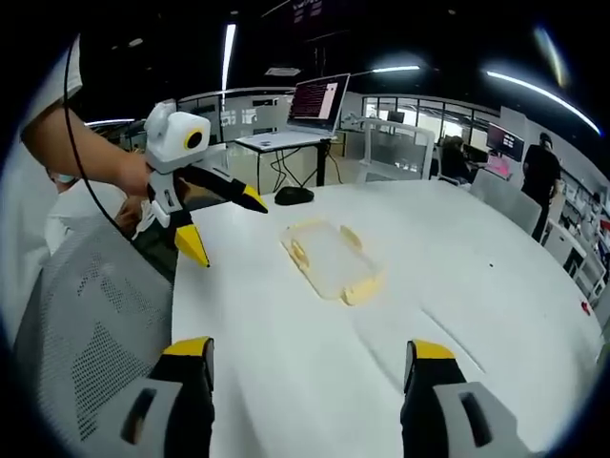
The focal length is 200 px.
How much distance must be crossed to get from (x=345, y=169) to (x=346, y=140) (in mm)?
1420

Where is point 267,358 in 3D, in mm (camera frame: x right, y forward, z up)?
(-42, 189, -124)

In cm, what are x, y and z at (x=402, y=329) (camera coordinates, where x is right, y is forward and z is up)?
(12.2, 21.7, -10.9)

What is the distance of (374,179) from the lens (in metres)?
1.258

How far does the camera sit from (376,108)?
449.0cm

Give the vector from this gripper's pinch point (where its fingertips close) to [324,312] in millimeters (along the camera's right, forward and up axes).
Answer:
(12, 116, -32)

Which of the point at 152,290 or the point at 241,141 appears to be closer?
the point at 152,290

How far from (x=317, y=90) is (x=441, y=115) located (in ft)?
17.466

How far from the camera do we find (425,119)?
12.662 feet

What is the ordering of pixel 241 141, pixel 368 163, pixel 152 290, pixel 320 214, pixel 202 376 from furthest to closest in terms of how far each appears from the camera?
pixel 368 163
pixel 241 141
pixel 320 214
pixel 152 290
pixel 202 376

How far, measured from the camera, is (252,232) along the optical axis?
39.3 centimetres

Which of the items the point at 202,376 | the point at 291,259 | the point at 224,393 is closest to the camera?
the point at 202,376

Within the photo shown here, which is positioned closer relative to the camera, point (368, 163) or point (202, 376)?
point (202, 376)

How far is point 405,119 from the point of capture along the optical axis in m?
4.173

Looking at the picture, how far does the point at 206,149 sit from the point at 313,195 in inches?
12.87

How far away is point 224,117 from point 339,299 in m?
5.922

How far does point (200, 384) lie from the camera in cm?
6.1

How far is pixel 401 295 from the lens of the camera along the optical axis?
263mm

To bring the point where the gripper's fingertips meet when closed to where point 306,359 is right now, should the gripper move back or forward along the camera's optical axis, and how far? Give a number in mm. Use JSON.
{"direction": "forward", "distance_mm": 62}

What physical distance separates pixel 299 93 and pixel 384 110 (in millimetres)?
5289

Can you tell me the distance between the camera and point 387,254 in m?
0.344

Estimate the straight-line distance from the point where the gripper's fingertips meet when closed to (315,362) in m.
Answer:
0.092

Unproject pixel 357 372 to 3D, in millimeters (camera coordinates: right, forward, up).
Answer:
(54, 175, -136)

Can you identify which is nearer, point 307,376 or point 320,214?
point 307,376

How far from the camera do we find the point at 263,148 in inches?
19.70

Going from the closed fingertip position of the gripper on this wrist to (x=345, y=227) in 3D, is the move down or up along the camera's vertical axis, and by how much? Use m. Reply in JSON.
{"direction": "up", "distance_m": 0.084}

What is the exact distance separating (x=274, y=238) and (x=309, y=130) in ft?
1.679
